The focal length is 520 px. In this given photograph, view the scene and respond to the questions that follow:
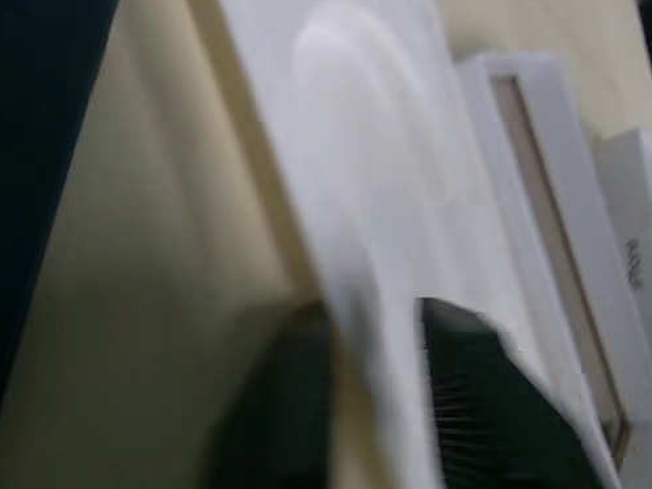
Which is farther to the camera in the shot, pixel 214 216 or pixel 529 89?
pixel 529 89

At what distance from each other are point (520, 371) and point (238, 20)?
3.32 inches

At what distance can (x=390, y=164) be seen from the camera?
0.465 feet

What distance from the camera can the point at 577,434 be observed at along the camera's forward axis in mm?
67

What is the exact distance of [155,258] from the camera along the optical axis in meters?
0.088

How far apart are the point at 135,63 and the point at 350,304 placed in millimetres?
61

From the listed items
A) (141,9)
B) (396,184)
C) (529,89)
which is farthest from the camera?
(529,89)

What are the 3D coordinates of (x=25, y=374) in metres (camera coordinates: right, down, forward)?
(-0.041, 0.018, 0.070)

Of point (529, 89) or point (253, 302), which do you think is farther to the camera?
point (529, 89)

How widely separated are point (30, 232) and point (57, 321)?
0.044ft

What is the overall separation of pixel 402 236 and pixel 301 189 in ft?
0.124

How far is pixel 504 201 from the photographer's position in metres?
0.191

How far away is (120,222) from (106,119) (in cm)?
1.7

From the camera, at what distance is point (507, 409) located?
67mm

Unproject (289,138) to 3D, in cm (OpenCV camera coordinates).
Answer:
(-0.8, -2.2, 11.1)

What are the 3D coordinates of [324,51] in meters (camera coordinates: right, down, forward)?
(0.000, -0.047, 0.129)

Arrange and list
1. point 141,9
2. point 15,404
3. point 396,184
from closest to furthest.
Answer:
1. point 15,404
2. point 141,9
3. point 396,184

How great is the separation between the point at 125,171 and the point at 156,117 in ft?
0.044

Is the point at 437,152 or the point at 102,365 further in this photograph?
the point at 437,152

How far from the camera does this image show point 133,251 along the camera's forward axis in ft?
0.281

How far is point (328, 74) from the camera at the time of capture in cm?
12.8

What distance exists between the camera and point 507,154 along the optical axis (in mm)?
199

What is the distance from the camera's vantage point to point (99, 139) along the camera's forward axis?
0.279ft
